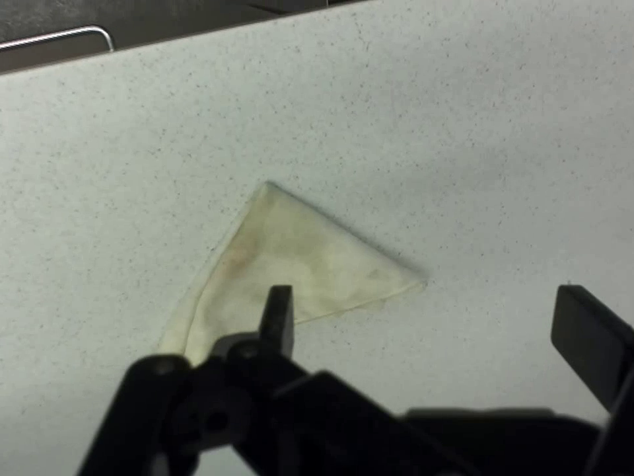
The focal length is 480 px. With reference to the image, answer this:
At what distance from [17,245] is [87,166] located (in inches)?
3.46

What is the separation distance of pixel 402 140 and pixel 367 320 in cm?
19.3

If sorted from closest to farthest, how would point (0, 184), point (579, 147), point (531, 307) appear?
point (0, 184) < point (579, 147) < point (531, 307)

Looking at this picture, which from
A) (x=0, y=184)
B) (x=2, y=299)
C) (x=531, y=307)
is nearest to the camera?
(x=0, y=184)

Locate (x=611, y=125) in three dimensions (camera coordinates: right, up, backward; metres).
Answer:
(0.284, 0.109, -0.461)

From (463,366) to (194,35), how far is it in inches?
18.01

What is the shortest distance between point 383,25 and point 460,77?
0.081m

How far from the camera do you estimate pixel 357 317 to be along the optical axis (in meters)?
0.500

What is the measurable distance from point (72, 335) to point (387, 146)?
12.75 inches

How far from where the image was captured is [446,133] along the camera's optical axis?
424mm

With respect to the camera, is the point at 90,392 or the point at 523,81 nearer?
the point at 523,81

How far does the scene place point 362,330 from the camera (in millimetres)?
510

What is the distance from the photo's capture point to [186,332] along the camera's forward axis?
43.8 centimetres

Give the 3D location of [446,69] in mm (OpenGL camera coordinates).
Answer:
(107, 139, -397)

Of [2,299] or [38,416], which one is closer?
[2,299]

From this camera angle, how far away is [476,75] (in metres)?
0.405

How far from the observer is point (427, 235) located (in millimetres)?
471

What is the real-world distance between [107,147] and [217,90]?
0.306 ft

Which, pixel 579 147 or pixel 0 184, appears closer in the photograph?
pixel 0 184

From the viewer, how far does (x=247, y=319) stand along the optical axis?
0.449m

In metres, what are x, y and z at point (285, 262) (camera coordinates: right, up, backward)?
(-0.028, -0.021, -0.428)

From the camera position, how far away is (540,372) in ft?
2.024

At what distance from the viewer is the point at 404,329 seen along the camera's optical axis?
0.523 meters
